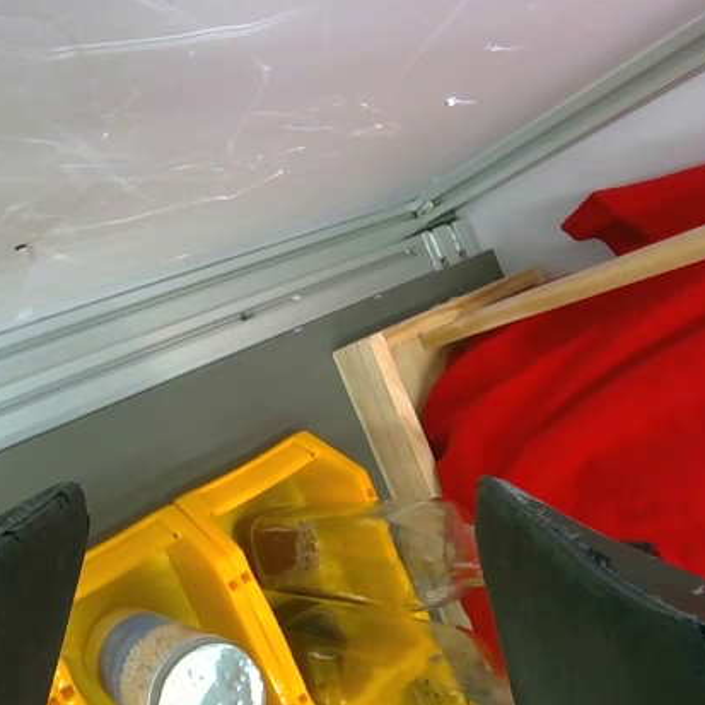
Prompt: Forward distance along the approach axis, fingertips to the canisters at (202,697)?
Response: about 1.7 cm

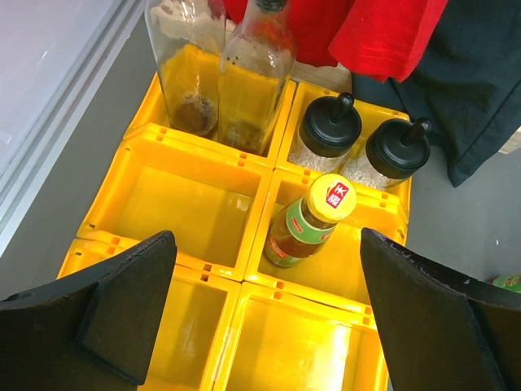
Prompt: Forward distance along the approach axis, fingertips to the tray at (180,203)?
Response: about 16.1 cm

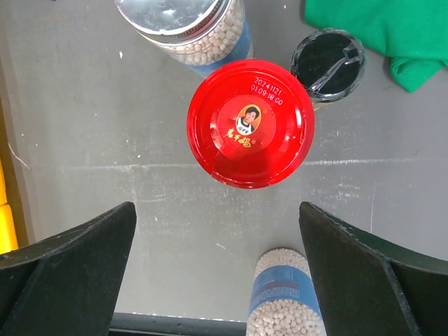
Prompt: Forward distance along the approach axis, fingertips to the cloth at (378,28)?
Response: about 15.3 cm

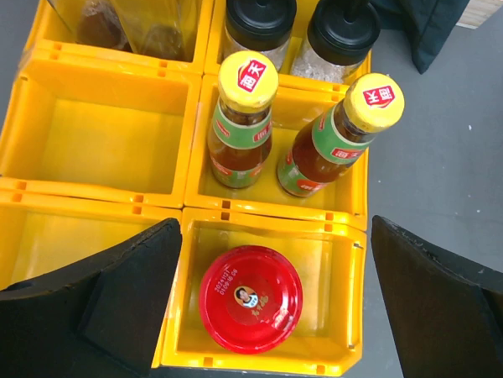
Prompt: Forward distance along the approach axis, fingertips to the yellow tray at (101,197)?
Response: about 7.5 cm

